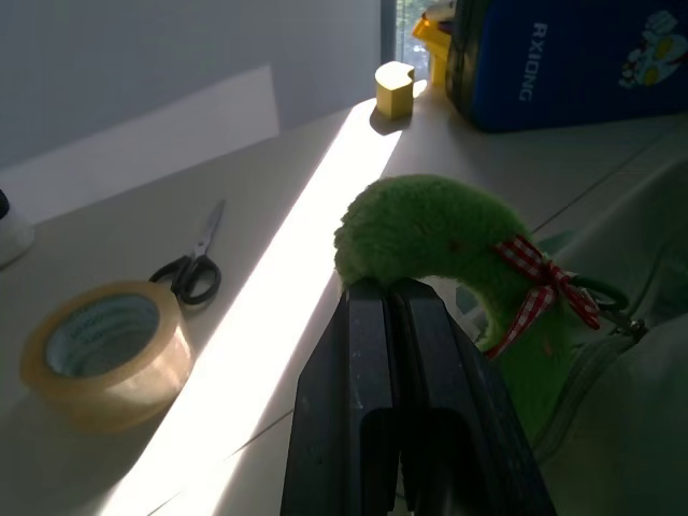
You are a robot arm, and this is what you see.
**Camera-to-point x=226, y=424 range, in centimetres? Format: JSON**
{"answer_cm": 29.3}

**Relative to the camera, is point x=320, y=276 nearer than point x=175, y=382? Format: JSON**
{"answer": false}

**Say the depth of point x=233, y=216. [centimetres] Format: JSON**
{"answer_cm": 47.1}

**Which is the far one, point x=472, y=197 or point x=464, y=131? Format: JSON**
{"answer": "point x=464, y=131"}

